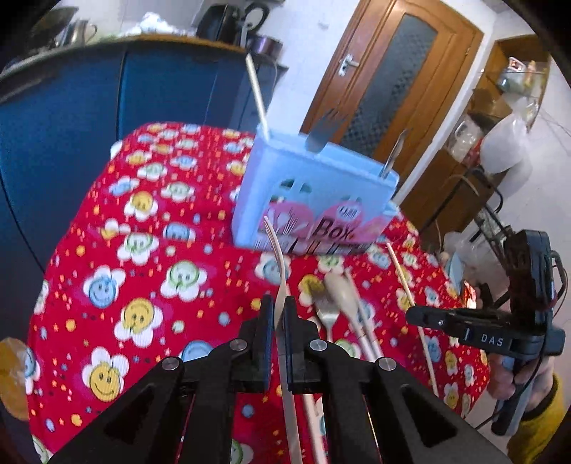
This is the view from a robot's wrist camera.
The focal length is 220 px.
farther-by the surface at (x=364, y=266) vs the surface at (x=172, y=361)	0.20 m
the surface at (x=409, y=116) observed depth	1.13 m
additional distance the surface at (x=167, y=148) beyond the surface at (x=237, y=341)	0.22 m
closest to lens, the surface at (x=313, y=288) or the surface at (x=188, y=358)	The surface at (x=188, y=358)
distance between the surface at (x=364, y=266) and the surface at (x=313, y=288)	0.09 m
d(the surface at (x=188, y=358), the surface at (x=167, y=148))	0.32 m
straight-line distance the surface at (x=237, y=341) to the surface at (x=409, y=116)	1.65 m
